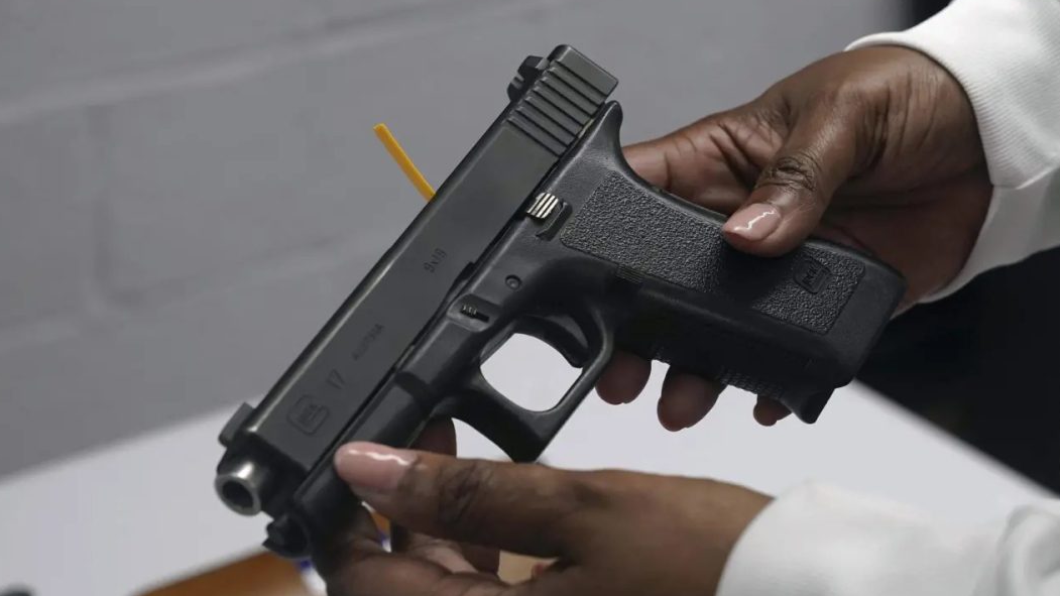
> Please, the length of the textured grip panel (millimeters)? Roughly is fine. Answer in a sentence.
A ruler laid along the textured grip panel would read about 86 millimetres.
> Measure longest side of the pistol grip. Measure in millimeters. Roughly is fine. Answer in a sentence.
Judging from the image, the pistol grip is about 109 millimetres long.
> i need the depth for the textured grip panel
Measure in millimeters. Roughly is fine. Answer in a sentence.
Along the camera's viewing axis, the textured grip panel is 592 millimetres out.
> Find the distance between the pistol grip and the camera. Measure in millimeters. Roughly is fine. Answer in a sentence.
The camera sees the pistol grip at a depth of 591 millimetres.
